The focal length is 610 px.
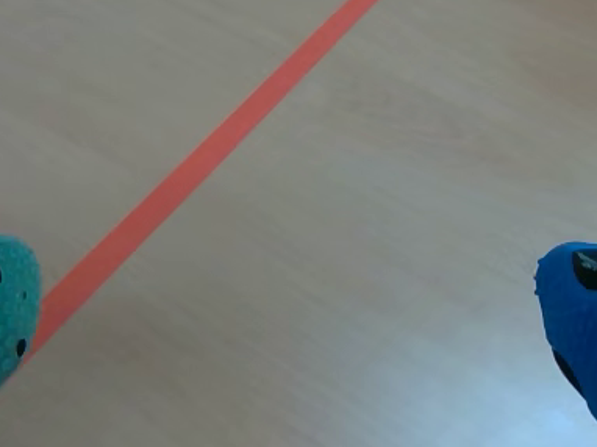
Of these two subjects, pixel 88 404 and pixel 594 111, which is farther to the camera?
pixel 594 111

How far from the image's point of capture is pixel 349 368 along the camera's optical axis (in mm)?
319

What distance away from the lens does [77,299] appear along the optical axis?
33.8 centimetres

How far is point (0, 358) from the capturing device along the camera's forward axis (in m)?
0.103

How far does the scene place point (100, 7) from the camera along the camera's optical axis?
1.604ft

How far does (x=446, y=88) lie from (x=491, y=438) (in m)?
0.259

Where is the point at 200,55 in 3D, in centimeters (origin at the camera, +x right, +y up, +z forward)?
(-7.1, 12.3, 46.0)

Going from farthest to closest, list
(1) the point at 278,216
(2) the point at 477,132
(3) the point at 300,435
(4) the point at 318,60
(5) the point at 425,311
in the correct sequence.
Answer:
(4) the point at 318,60 → (2) the point at 477,132 → (1) the point at 278,216 → (5) the point at 425,311 → (3) the point at 300,435

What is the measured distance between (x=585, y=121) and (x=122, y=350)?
13.84 inches

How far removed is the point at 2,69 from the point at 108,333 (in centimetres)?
22.8

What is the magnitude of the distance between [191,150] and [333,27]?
0.166 metres

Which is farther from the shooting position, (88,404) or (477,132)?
(477,132)

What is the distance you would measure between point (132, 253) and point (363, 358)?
0.144 m

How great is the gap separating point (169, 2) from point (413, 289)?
308mm

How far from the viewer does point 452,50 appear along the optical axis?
47.6cm

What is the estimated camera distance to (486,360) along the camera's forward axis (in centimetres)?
32.3

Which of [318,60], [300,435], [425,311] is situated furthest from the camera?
[318,60]

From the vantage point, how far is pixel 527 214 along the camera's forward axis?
38.3 cm

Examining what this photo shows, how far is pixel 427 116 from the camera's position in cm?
43.1

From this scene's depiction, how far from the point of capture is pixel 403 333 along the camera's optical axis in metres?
0.331

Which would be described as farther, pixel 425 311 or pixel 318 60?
pixel 318 60

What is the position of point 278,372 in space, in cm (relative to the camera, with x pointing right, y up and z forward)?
(-1.0, -7.8, 31.6)

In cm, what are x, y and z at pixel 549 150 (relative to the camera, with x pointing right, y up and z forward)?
(17.5, 5.1, 41.7)
